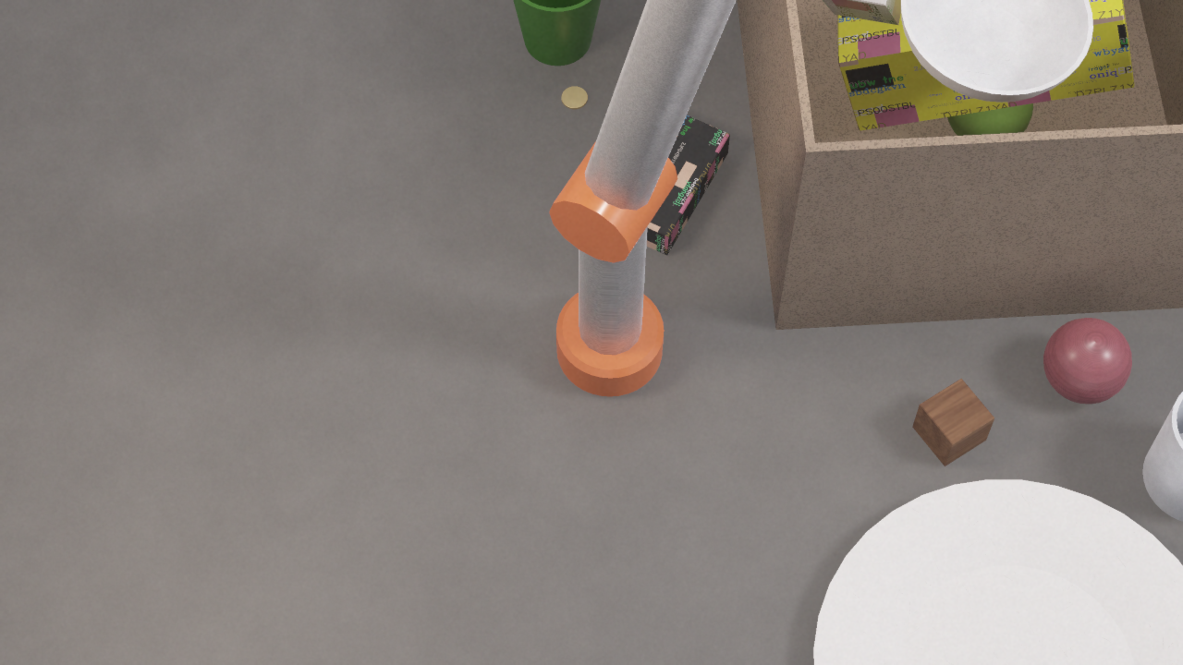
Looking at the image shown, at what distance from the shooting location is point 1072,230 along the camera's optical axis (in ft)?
4.487

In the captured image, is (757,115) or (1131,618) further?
(757,115)

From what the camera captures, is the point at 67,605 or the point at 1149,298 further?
the point at 1149,298

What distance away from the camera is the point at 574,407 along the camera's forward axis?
1.432 meters

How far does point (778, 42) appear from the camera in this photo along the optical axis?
1365 millimetres

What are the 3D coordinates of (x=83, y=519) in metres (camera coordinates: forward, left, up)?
(1.393, 0.327, -0.120)

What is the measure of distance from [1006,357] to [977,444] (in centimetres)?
7.1

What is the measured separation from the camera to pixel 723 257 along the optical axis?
1487 mm

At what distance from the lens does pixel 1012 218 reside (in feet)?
4.428

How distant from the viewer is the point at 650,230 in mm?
1470

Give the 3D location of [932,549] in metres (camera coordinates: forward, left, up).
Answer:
(1.375, -0.217, -0.138)

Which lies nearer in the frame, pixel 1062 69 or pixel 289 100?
pixel 1062 69

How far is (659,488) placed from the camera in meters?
1.405

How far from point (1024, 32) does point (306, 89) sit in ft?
1.667

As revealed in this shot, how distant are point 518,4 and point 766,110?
0.635ft

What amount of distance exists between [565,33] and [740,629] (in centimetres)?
44.1

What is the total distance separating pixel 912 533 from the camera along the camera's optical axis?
1376mm
